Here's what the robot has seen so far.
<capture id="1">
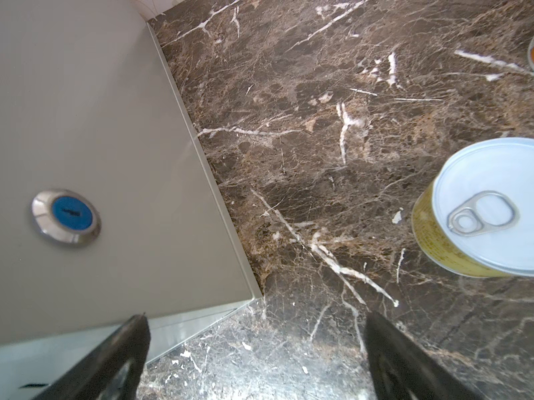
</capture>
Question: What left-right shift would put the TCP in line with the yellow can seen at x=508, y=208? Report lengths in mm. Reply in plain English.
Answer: Should be 145 mm right.

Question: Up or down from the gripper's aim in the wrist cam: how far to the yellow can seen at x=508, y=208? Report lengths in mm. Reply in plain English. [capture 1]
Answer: Just 26 mm up.

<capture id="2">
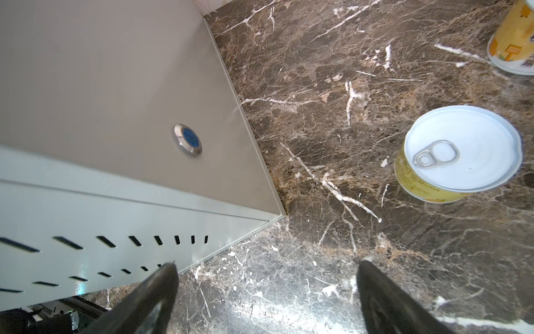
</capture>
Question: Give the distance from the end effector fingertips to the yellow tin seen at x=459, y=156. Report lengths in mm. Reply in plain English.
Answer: roughly 189 mm

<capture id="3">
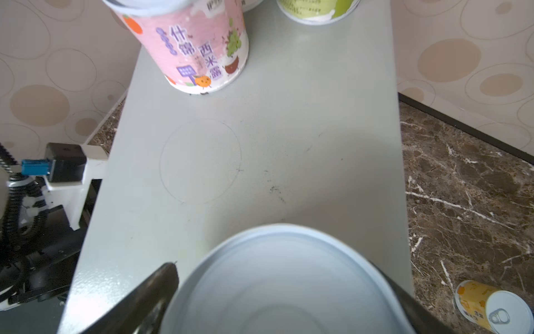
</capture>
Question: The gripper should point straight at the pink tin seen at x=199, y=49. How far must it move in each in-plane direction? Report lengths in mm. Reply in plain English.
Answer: 39 mm left and 95 mm up, roughly.

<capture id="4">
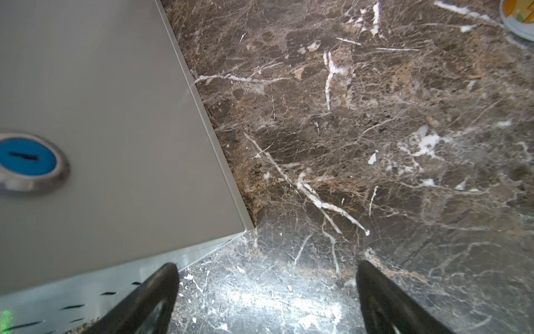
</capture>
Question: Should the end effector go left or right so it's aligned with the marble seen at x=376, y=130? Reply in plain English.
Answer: Right, as far as I can tell.

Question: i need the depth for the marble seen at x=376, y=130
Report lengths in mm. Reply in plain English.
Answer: About 191 mm from the camera.

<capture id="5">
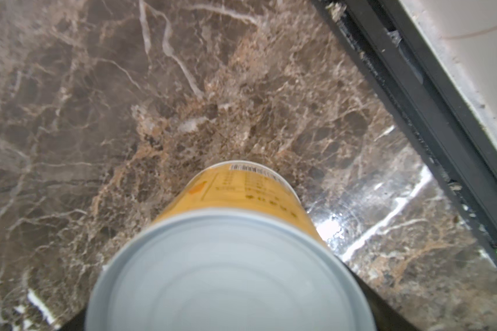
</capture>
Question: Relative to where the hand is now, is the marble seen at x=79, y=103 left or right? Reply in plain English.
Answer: I'm going with left.

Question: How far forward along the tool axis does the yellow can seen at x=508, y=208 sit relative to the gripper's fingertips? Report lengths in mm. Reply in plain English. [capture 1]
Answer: It's 48 mm.

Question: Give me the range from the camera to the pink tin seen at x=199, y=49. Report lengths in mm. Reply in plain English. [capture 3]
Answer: Roughly 113 mm from the viewpoint.

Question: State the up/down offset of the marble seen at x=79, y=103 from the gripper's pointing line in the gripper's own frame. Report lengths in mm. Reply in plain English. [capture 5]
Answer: Offset is 63 mm up.

